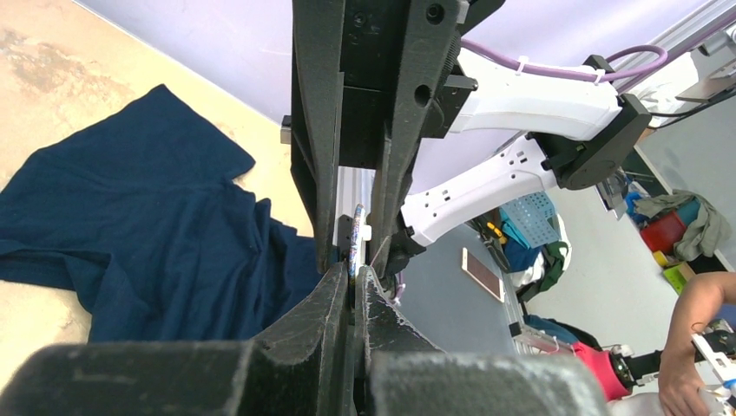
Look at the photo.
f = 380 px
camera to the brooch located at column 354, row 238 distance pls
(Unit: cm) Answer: 14.5 cm
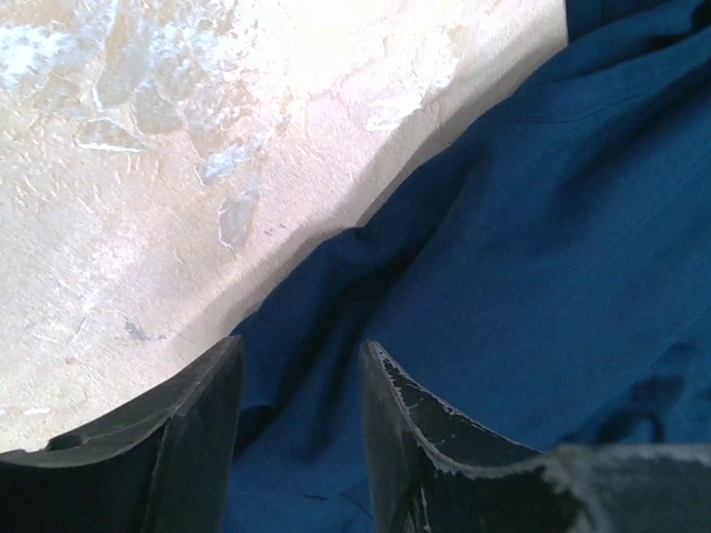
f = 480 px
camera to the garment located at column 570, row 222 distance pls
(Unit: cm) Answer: 20.4 cm
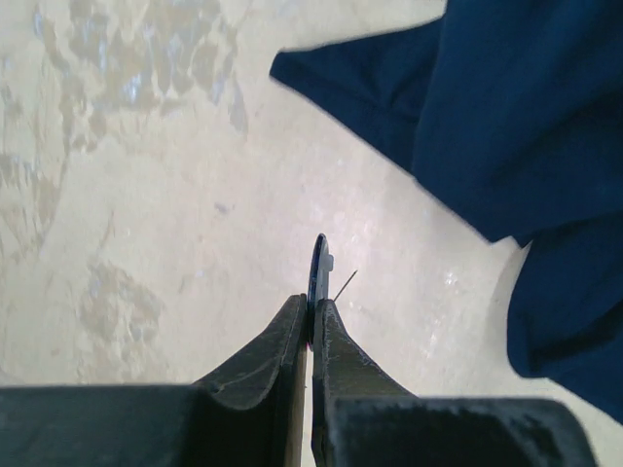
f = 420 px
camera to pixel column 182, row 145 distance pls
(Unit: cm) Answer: 29.5 cm
